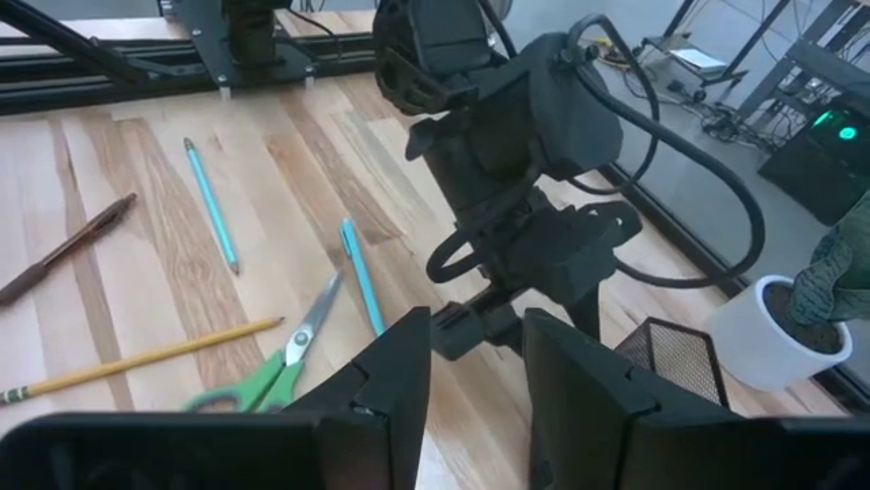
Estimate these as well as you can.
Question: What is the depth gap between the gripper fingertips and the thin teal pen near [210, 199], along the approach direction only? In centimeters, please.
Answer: About 32.2 centimeters.

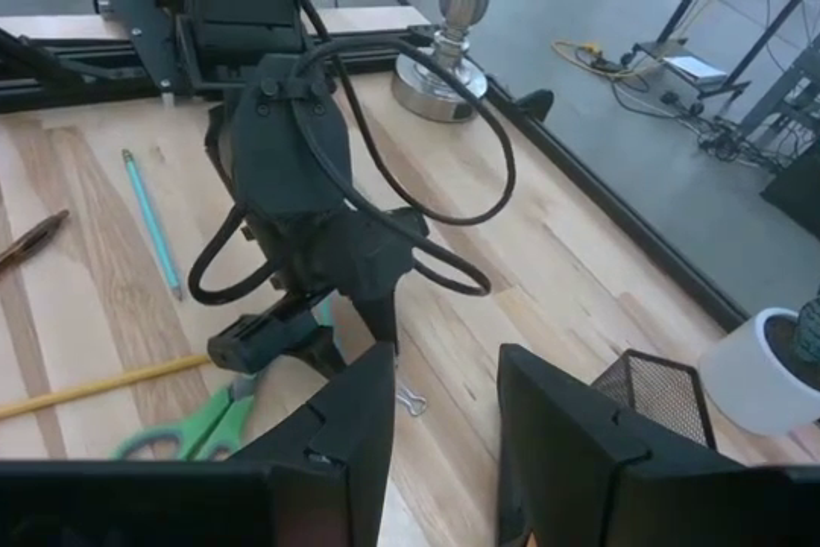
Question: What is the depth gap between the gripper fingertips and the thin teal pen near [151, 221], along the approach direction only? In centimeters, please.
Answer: About 32.2 centimeters.

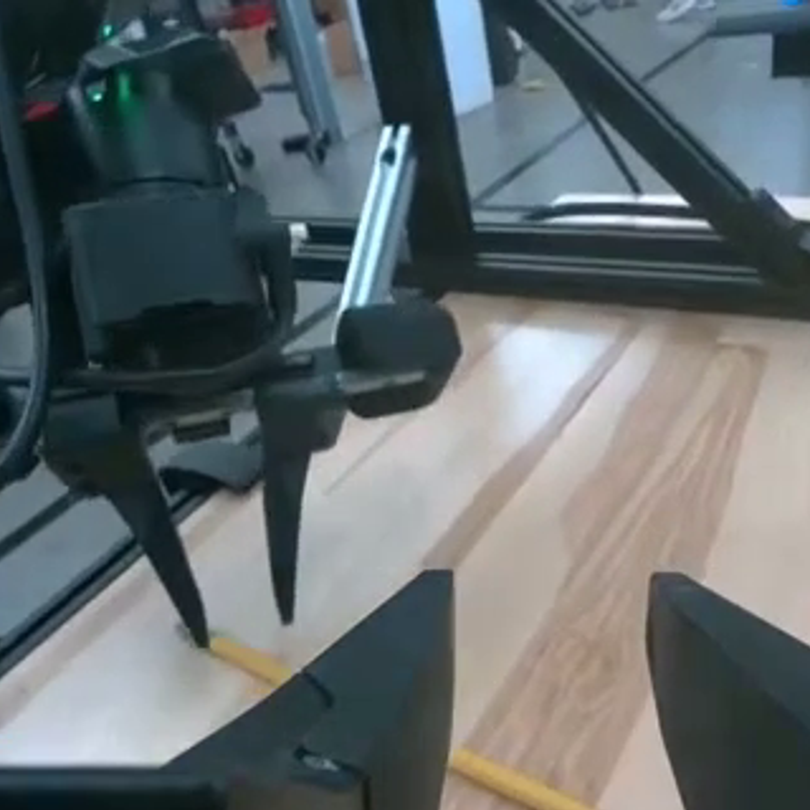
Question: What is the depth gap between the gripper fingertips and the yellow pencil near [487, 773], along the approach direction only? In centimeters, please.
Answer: About 10.0 centimeters.

